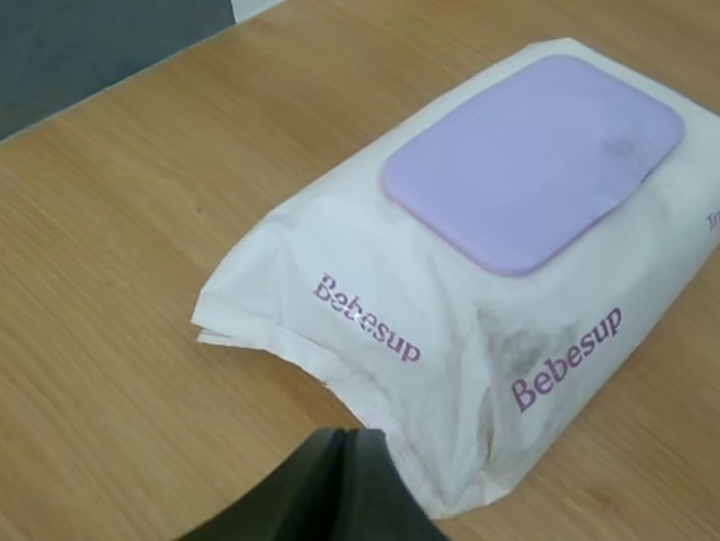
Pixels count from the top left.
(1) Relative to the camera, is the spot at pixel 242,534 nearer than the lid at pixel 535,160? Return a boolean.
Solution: true
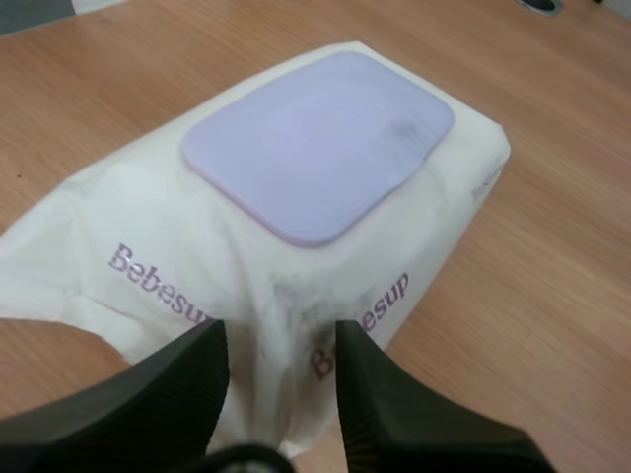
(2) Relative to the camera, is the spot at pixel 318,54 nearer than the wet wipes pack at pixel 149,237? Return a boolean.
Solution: false
